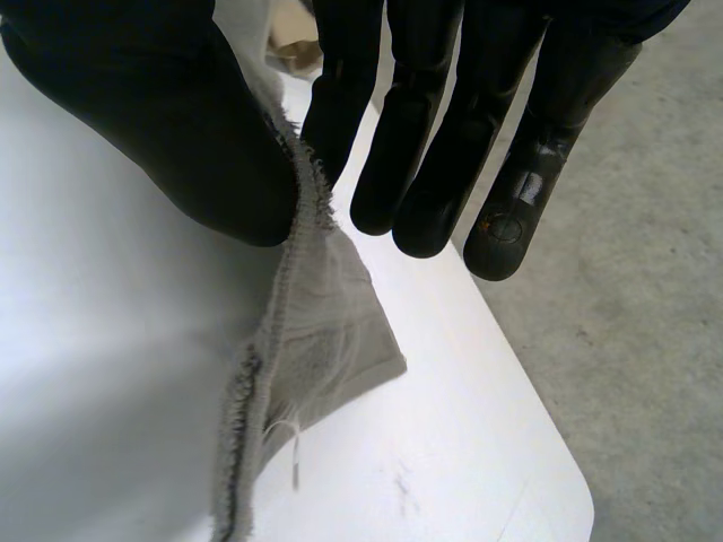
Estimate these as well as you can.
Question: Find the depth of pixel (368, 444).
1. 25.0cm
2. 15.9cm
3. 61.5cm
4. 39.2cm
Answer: 4.

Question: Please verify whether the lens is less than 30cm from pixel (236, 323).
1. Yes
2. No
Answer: 2.

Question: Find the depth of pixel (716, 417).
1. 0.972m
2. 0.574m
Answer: 2.

